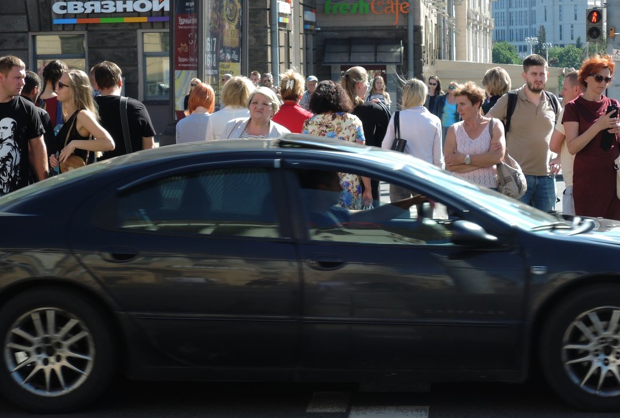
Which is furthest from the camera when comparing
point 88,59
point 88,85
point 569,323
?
point 88,59

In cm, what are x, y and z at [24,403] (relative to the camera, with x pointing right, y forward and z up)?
(-144, 1026, -98)

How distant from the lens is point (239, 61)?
34.6 m

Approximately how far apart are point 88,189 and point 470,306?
2084mm

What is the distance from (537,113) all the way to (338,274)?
7284 mm

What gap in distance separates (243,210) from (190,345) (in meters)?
0.74

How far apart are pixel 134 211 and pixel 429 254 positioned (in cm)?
154

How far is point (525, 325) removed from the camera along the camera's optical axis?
32.8 feet

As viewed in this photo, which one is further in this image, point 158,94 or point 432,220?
point 158,94

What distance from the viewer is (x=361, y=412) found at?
34.0ft

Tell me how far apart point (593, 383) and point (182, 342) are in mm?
2069

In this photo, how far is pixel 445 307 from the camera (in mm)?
9955

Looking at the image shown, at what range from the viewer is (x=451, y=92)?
32553 millimetres

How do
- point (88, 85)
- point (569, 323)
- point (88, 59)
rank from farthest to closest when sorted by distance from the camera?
point (88, 59), point (88, 85), point (569, 323)

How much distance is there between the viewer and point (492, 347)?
10025mm

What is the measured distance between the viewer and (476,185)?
36.9ft

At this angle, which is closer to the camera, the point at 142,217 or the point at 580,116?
the point at 142,217

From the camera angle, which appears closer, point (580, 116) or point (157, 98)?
point (580, 116)

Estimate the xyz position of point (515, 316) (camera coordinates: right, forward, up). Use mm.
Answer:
(1013, 9986, -529)

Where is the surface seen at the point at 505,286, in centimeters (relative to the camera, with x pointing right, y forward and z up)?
(96, 995, -38)

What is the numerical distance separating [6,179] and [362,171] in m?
4.85

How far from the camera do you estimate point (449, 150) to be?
51.7 feet

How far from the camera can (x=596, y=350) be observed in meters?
10.0
